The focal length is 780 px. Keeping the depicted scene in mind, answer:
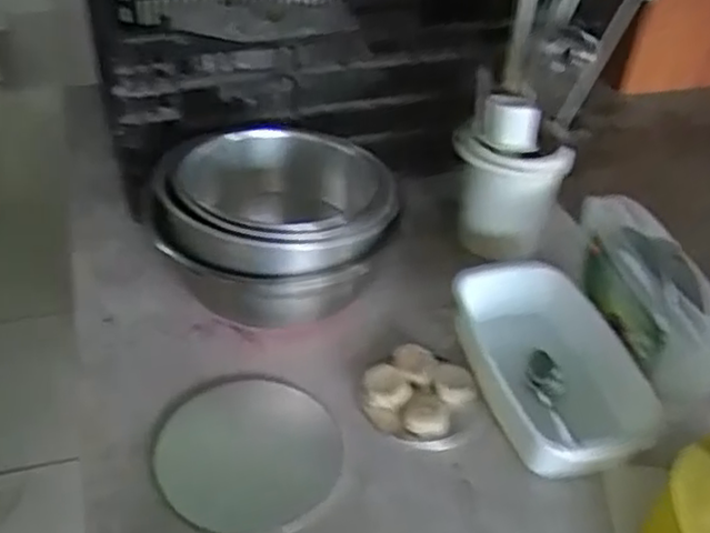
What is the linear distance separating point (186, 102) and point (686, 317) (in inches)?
22.40

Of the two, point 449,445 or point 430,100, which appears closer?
point 449,445

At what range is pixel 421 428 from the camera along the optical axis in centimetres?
71.4

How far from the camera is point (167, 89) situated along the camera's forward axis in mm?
818

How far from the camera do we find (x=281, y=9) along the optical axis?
1.247 metres

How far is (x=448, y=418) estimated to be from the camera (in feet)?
2.371

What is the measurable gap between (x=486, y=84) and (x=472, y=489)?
1.398 feet

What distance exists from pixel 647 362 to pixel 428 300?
23.5cm

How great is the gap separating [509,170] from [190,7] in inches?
24.17

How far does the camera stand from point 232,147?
2.727 feet

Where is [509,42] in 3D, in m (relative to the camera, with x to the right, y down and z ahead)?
(0.183, -0.265, 0.920)

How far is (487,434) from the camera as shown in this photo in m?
0.714

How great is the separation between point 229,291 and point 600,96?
2.346 metres

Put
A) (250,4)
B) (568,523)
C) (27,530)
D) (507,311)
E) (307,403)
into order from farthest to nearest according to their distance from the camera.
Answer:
(27,530)
(250,4)
(507,311)
(307,403)
(568,523)

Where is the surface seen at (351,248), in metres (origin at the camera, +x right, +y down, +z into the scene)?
(-0.003, -0.016, 0.697)

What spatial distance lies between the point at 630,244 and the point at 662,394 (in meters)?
0.147

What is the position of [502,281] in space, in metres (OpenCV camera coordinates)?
(0.152, 0.015, 0.803)

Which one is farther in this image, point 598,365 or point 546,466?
point 598,365

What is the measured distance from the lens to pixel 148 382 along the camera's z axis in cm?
75.0

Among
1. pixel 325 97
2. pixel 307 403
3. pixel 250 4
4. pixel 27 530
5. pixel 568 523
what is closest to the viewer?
pixel 568 523

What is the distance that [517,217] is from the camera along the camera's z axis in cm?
88.1

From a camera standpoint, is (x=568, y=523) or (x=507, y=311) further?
(x=507, y=311)

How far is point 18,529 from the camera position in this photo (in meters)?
1.392
